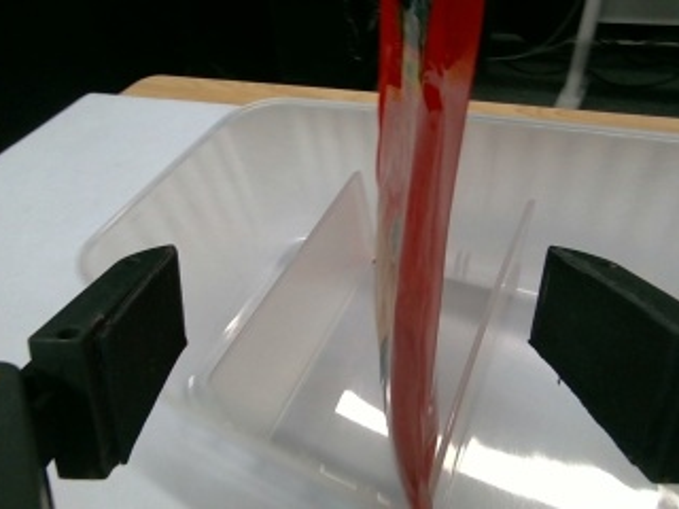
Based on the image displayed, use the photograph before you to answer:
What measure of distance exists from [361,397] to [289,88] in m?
0.337

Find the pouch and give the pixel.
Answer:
(421,213)

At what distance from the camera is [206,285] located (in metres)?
0.229

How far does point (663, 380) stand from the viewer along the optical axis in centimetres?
7.0

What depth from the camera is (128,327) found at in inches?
2.81

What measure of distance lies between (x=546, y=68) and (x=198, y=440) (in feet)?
6.187

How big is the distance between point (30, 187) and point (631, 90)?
6.028 feet

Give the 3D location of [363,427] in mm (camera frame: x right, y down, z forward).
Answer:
(10, 76, 203)

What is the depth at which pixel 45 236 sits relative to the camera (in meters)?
0.329

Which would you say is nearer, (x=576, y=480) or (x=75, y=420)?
(x=75, y=420)

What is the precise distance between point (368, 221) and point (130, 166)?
24.2cm

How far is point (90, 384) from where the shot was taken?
0.206 feet

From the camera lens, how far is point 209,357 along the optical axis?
9.32 inches

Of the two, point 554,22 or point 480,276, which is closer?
point 480,276

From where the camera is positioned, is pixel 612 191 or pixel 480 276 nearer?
pixel 612 191

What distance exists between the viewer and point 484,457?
7.42 inches

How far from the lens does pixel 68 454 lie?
0.065 m

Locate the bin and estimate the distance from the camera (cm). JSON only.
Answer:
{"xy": [612, 200], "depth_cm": 18.9}

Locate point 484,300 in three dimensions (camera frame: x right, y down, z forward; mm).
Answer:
(74, 23, 239)
